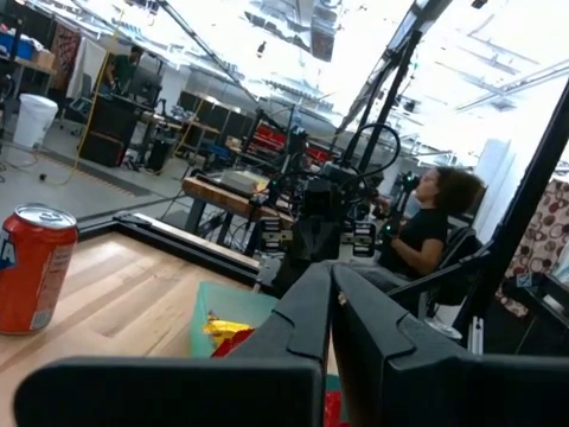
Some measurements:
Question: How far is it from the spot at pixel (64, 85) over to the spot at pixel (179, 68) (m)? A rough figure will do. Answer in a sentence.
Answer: distance from the spot at pixel (64, 85) to the spot at pixel (179, 68) is roughly 1.6 meters

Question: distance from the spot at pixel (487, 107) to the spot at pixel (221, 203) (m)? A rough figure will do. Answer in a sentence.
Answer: The real-world distance between the spot at pixel (487, 107) and the spot at pixel (221, 203) is approximately 4.3 meters.

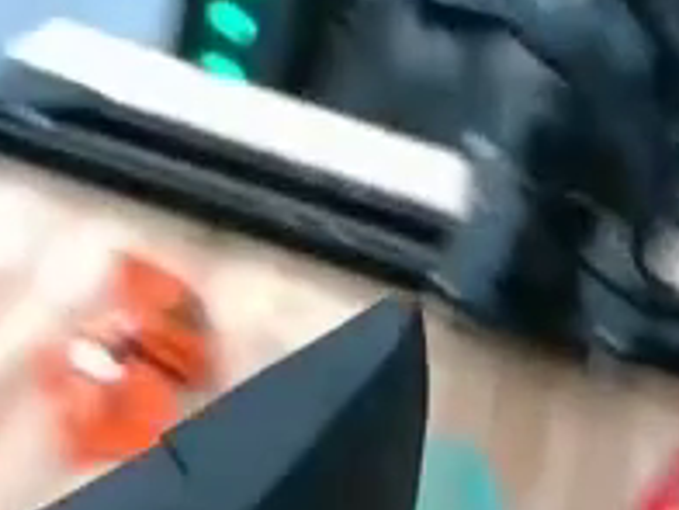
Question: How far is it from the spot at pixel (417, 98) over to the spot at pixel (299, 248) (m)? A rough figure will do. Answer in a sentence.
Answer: distance from the spot at pixel (417, 98) to the spot at pixel (299, 248) is roughly 1.8 meters

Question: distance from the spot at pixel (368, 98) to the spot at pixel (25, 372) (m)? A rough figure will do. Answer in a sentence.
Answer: The real-world distance between the spot at pixel (368, 98) and the spot at pixel (25, 372) is approximately 1.9 meters.

